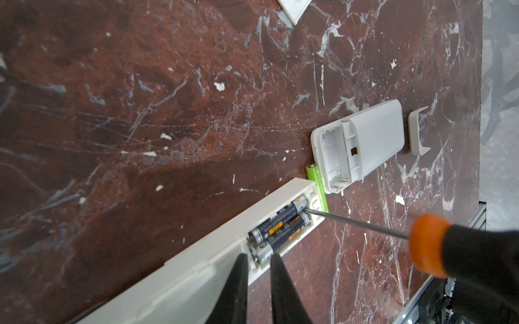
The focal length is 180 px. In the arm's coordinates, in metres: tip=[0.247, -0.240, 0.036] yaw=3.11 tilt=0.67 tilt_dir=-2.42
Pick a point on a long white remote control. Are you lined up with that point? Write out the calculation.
Long white remote control: at (196, 258)
Spot straight below the gripper: (249, 259)
Error right in the picture ≈ -0.027 m
Error up in the picture ≈ 0.005 m
Picture right, in the arm's axes = (cos(yaw), sin(yaw)) = (cos(3.11), sin(3.11)) = (-1.000, 0.032)
Picture up, in the arm's axes = (-sin(yaw), cos(yaw)) = (-0.032, -1.000)
Move = error right × picture right + error up × picture up = -0.027 × (-1.000, 0.032) + 0.005 × (-0.032, -1.000) = (0.027, -0.006) m
Goal = tip + move = (0.247, -0.240) + (0.027, -0.006) = (0.274, -0.246) m
Length of the move = √(0.027² + (-0.006)²) = 0.028 m
Lined up (within 0.02 m)? 0.028 ≥ 0.02, so no
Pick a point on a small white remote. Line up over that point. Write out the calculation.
Small white remote: at (365, 140)
Spot straight below the gripper: (249, 259)
Error right in the picture ≈ 0.115 m
Error up in the picture ≈ 0.066 m
Picture right, in the arm's axes = (cos(yaw), sin(yaw)) = (cos(3.11), sin(3.11)) = (-1.000, 0.032)
Picture up, in the arm's axes = (-sin(yaw), cos(yaw)) = (-0.032, -1.000)
Move = error right × picture right + error up × picture up = 0.115 × (-1.000, 0.032) + 0.066 × (-0.032, -1.000) = (-0.117, -0.062) m
Goal = tip + move = (0.247, -0.240) + (-0.117, -0.062) = (0.130, -0.302) m
Length of the move = √((-0.117)² + (-0.062)²) = 0.132 m
Lined up already (within 0.02 m)? 0.132 ≥ 0.02, so no
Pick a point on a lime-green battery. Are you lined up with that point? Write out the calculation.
Lime-green battery: at (314, 172)
Spot straight below the gripper: (249, 259)
Error right in the picture ≈ 0.065 m
Error up in the picture ≈ 0.041 m
Picture right, in the arm's axes = (cos(yaw), sin(yaw)) = (cos(3.11), sin(3.11)) = (-1.000, 0.032)
Picture up, in the arm's axes = (-sin(yaw), cos(yaw)) = (-0.032, -1.000)
Move = error right × picture right + error up × picture up = 0.065 × (-1.000, 0.032) + 0.041 × (-0.032, -1.000) = (-0.066, -0.039) m
Goal = tip + move = (0.247, -0.240) + (-0.066, -0.039) = (0.181, -0.279) m
Length of the move = √((-0.066)² + (-0.039)²) = 0.077 m
Lined up (within 0.02 m)? 0.077 ≥ 0.02, so no
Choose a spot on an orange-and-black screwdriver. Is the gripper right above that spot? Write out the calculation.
Orange-and-black screwdriver: at (426, 243)
Spot straight below the gripper: (249, 259)
Error right in the picture ≈ 0.027 m
Error up in the picture ≈ 0.028 m
Picture right, in the arm's axes = (cos(yaw), sin(yaw)) = (cos(3.11), sin(3.11)) = (-1.000, 0.032)
Picture up, in the arm's axes = (-sin(yaw), cos(yaw)) = (-0.032, -1.000)
Move = error right × picture right + error up × picture up = 0.027 × (-1.000, 0.032) + 0.028 × (-0.032, -1.000) = (-0.028, -0.027) m
Goal = tip + move = (0.247, -0.240) + (-0.028, -0.027) = (0.219, -0.267) m
Length of the move = √((-0.028)² + (-0.027)²) = 0.039 m
Lined up (within 0.02 m)? 0.039 ≥ 0.02, so no
